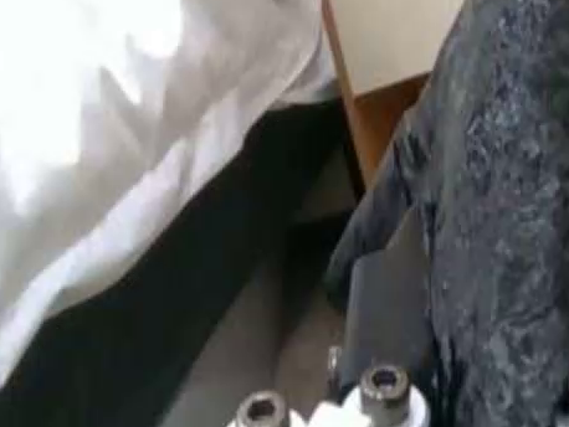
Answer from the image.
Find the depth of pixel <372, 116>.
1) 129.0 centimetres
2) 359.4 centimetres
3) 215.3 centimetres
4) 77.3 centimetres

4)

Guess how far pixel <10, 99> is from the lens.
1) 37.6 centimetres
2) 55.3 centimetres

1)

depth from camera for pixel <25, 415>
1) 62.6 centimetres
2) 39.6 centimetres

2)

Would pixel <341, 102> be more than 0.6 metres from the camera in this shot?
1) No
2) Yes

2)

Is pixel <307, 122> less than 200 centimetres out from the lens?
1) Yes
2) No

1)

